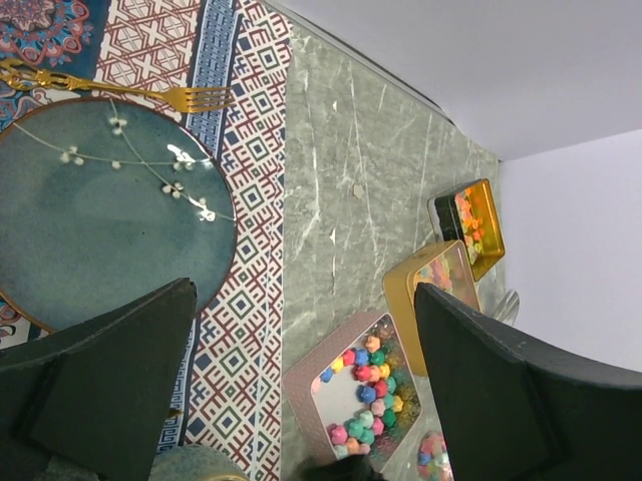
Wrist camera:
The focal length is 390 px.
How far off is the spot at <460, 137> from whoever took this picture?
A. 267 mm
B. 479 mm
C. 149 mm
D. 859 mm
D.
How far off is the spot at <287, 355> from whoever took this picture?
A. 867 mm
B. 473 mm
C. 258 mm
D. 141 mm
B.
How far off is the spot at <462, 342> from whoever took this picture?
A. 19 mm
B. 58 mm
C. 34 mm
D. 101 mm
D.
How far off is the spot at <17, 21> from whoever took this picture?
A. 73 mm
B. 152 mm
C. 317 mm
C.
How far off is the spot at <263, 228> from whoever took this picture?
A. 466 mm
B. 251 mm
A.
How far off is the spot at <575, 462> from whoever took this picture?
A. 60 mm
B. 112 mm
A.
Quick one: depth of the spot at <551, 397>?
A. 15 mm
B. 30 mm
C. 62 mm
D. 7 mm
C.
